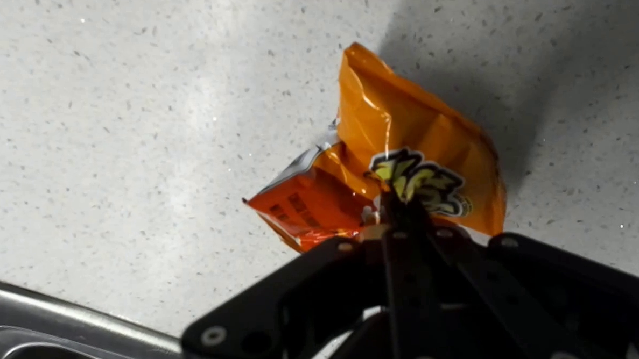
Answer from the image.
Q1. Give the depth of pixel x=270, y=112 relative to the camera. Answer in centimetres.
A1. Approximately 20.2 centimetres

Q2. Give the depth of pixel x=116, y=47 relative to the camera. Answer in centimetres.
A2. Approximately 19.6 centimetres

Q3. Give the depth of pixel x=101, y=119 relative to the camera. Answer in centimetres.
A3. Approximately 21.3 centimetres

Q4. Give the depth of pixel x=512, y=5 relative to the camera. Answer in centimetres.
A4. Approximately 17.2 centimetres

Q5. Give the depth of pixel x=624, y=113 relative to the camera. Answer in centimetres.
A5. Approximately 18.6 centimetres

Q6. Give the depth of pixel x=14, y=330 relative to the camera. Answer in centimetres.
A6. Approximately 28.6 centimetres

